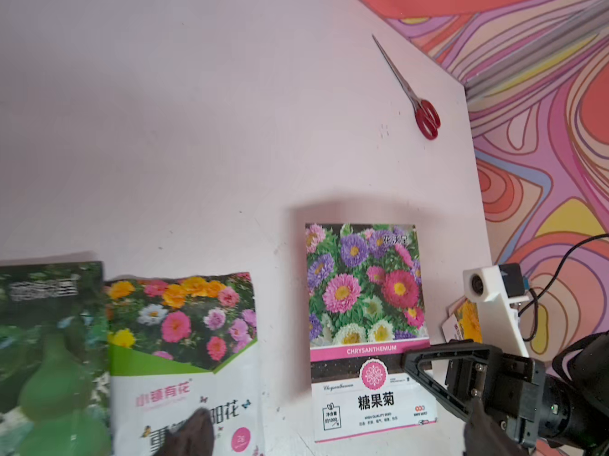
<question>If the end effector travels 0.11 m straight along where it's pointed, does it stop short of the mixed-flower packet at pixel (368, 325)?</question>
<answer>Yes</answer>
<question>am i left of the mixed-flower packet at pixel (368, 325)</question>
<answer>Yes</answer>
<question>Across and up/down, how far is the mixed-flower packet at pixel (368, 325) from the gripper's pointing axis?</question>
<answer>0.030 m right / 0.087 m down</answer>
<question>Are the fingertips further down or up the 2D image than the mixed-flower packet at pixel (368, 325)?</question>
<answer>Down</answer>
